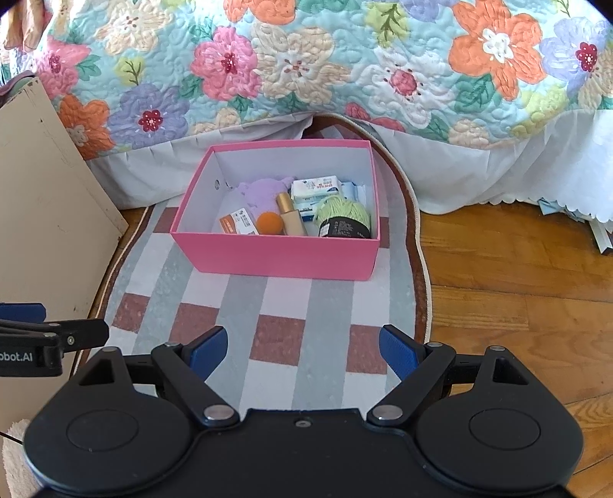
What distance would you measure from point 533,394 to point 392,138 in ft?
1.439

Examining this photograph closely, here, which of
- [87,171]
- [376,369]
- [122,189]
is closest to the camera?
[376,369]

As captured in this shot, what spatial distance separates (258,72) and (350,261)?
331 mm

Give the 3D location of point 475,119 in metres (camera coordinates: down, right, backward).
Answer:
(-0.201, 0.236, -0.303)

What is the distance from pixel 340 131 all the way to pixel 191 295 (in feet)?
1.267

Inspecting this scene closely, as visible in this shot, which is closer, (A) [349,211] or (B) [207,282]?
(A) [349,211]

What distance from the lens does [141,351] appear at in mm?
379

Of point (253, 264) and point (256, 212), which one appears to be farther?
point (256, 212)

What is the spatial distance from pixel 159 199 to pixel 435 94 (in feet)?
1.788

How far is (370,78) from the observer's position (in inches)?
12.95

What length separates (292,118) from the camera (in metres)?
0.471

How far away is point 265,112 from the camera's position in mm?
463

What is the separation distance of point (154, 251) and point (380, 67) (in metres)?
0.486

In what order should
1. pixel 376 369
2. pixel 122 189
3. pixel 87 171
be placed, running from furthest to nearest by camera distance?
pixel 122 189 > pixel 87 171 > pixel 376 369

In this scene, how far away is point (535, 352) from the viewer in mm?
332

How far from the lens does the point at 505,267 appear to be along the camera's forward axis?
41.7cm

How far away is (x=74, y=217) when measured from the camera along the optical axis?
370mm

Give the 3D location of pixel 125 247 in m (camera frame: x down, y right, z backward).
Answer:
(-0.036, -0.362, -0.495)

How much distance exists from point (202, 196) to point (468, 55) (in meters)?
0.458

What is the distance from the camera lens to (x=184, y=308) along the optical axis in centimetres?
41.6

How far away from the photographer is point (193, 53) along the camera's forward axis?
0.378 metres

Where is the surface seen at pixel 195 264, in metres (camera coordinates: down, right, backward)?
(-0.002, -0.173, -0.429)

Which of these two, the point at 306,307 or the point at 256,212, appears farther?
the point at 256,212
